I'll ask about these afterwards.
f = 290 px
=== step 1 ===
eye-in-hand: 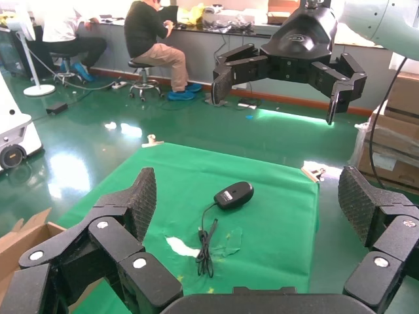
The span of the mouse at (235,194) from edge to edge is 0.062 m.
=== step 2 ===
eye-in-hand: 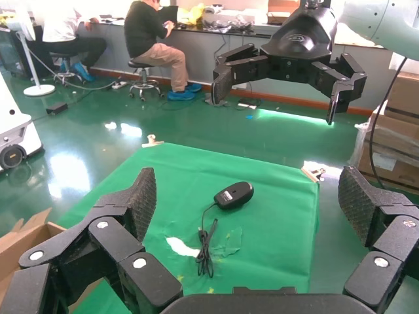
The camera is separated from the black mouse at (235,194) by 0.737 m.
